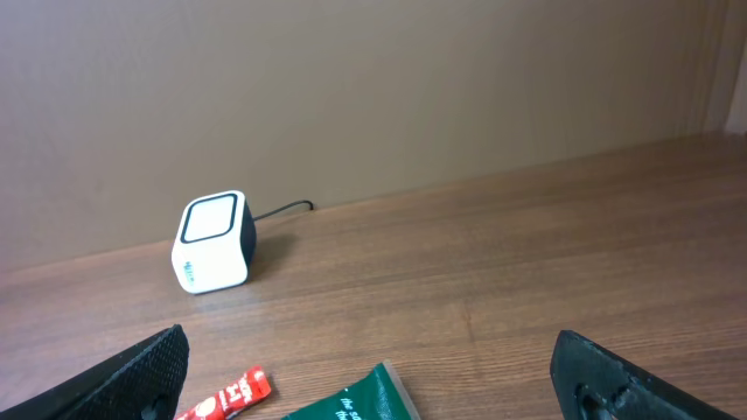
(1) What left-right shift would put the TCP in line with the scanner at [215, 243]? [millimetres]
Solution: 191 left
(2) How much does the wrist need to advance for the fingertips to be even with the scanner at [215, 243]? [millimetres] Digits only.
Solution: 329
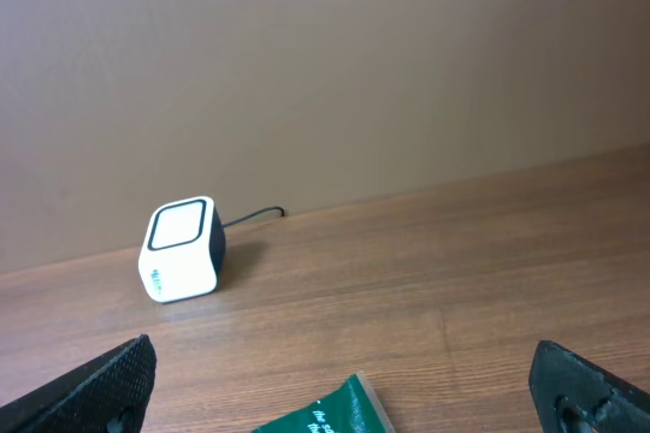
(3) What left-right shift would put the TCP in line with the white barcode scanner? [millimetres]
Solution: 196 left
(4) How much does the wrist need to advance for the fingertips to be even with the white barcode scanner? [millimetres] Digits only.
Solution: 330
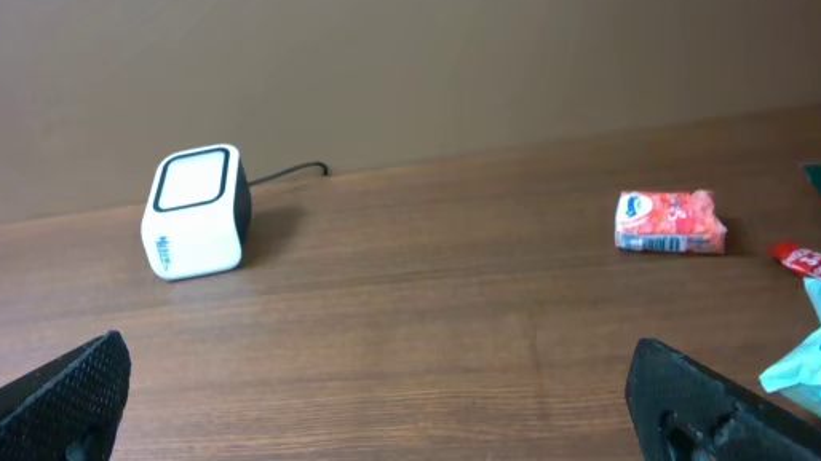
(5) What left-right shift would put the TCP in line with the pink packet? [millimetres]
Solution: 219 right
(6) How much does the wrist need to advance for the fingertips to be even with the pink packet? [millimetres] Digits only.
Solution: 269
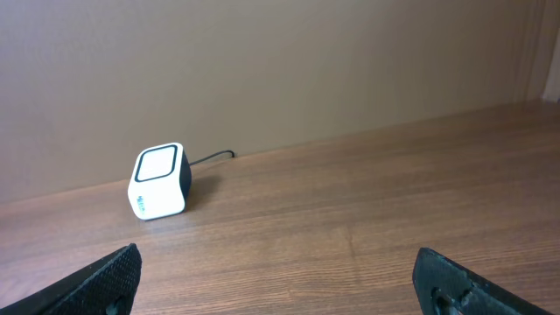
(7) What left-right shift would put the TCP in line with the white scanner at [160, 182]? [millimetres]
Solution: 193 left
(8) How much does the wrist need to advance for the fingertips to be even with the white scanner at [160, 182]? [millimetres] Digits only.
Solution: 329
